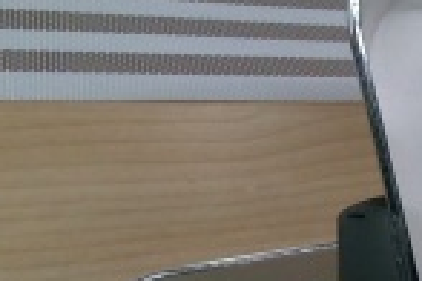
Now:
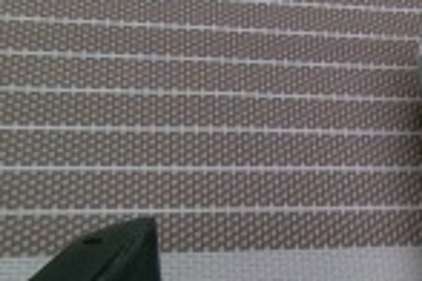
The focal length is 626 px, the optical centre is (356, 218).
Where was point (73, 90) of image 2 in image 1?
out of view
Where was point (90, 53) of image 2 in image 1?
out of view
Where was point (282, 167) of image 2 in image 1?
out of view
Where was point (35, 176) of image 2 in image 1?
out of view
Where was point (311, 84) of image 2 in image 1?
out of view
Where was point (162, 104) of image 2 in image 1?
out of view
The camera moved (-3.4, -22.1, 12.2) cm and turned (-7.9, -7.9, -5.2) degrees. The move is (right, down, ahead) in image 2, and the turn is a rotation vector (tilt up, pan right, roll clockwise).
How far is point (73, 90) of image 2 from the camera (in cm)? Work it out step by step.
In image 1: out of view, so can't triangulate
Estimated depth ≈ 17.4 cm
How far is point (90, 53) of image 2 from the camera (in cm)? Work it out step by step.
In image 1: out of view, so can't triangulate
Estimated depth ≈ 18.1 cm
